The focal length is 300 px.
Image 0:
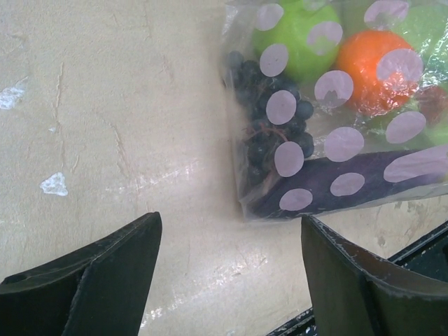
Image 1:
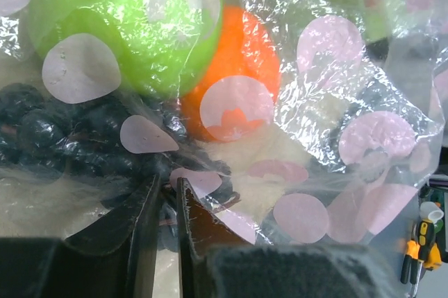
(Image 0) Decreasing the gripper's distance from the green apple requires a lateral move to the right.
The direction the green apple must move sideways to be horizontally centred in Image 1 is right.
